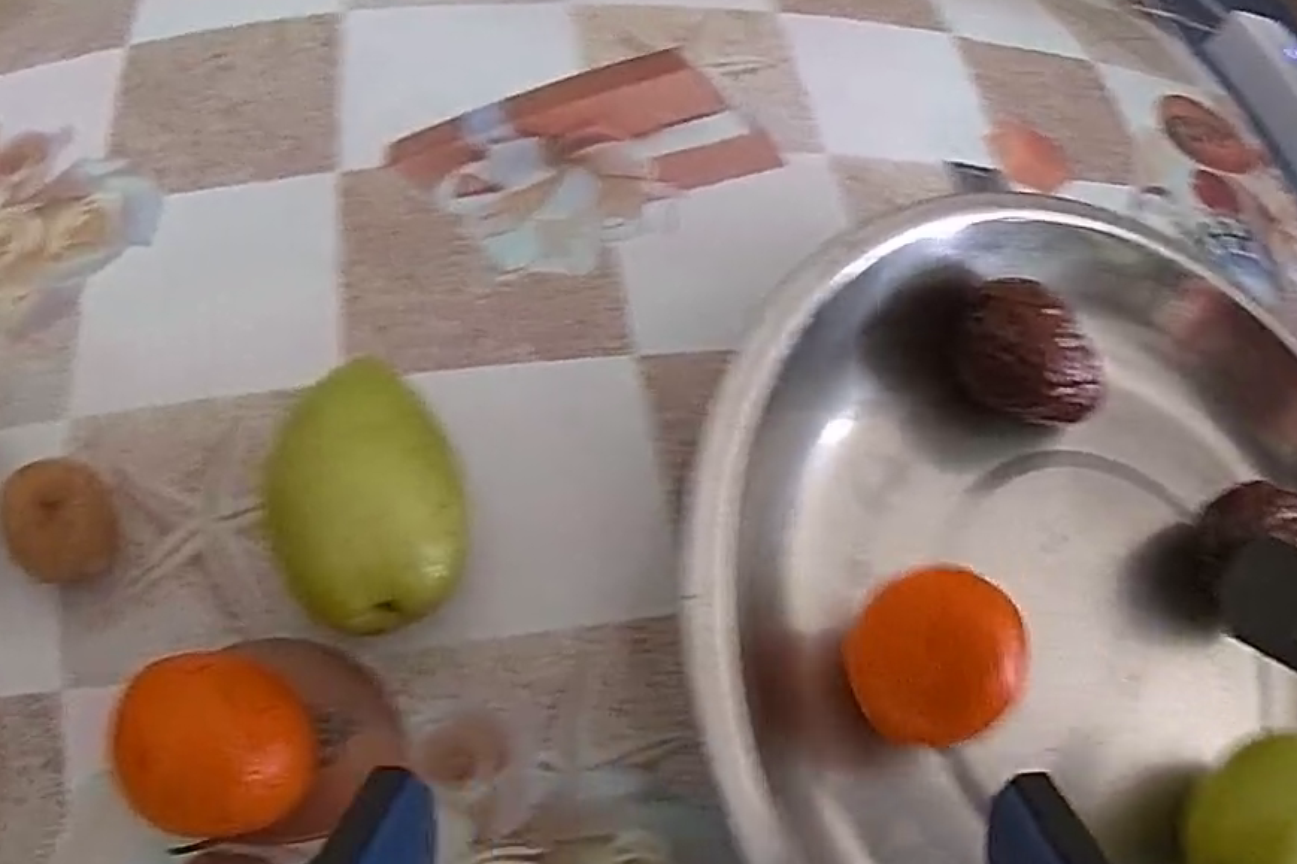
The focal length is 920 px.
Input: If a grayscale depth render shows close things white and distant things black, which would be blacker, the dark brown fruit at column 1023, row 354 or the small brown nut at column 60, row 528?
Output: the dark brown fruit
Input: Which side of the small brown nut at column 60, row 528 is the orange at column 939, row 637 on, right or left?
Output: right
Input: If the camera moved only as far as the dark brown fruit at column 1023, row 354 is away, would it still fall short of the small brown nut at column 60, row 528?
Output: no
Input: If the robot turned its wrist camera as little as possible so that the orange at column 939, row 637 ended up dead centre, would it turn right or left?
Output: right
Input: Which would a vertical shutter slit moving right-to-left across the frame expose last, the dark brown fruit at column 1023, row 354 or the small brown nut at column 60, row 528?
Output: the small brown nut
